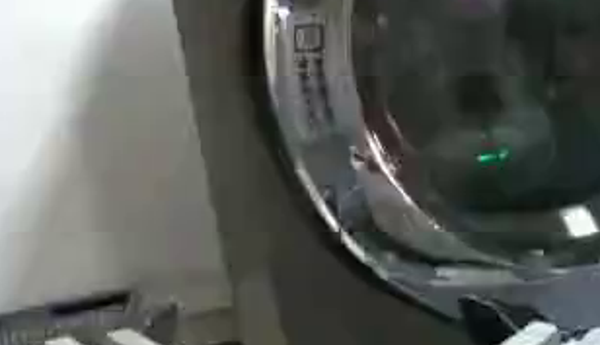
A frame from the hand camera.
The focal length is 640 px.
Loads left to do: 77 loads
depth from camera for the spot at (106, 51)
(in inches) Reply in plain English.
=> That's 52.5 inches.
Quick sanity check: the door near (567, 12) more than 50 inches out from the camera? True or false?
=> False
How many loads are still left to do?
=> There are 77 loads left to do.
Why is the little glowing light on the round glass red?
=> The little glowing light is actually green, not red.
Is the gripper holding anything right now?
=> No, nothing can be seen held in the gripper.
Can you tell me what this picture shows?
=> It is a blurry close view of a dark grey appliance that looks like a front-loading washing machine, with a round, shiny-rimmed door, a pale wall to the left and parts of a gripper along the bottom edge.
